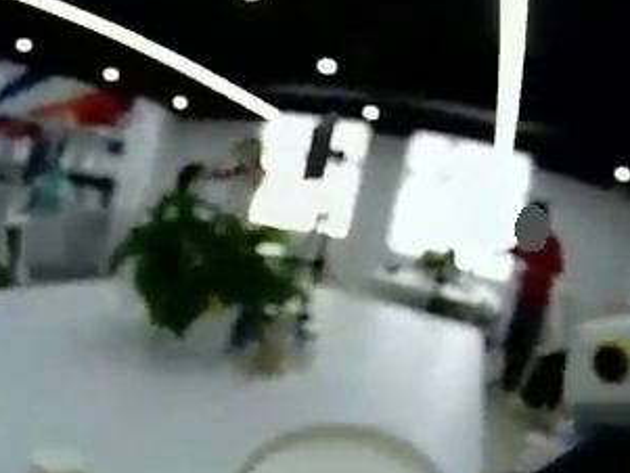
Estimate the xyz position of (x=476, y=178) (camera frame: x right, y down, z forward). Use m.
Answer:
(1.915, -0.752, 5.131)

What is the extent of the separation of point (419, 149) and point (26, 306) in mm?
5086

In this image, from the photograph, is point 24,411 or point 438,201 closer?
point 24,411

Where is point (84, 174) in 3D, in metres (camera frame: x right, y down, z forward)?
(-2.882, -0.909, 5.115)

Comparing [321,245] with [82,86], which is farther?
[82,86]

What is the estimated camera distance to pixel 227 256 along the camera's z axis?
2.605 feet

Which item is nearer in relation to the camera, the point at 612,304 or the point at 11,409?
the point at 11,409

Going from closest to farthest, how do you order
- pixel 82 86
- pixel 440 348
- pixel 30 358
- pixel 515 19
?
pixel 30 358 < pixel 440 348 < pixel 515 19 < pixel 82 86

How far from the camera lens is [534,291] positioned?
3303 millimetres

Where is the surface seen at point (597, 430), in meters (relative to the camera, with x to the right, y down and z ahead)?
(0.167, 0.104, 0.205)

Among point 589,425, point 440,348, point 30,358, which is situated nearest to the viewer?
point 589,425

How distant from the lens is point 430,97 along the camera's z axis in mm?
4681

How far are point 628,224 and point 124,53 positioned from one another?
6494 millimetres

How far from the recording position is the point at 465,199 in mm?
5160

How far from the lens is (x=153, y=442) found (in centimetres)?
48.9

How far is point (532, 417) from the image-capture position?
306.9 cm

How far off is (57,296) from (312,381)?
2.425ft

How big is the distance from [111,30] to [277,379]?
402.1 centimetres

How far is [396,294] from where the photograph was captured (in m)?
3.304

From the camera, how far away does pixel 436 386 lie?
0.960m

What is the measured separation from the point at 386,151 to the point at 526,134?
1.756 m

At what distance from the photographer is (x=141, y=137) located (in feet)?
19.434

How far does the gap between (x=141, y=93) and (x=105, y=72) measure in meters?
0.684
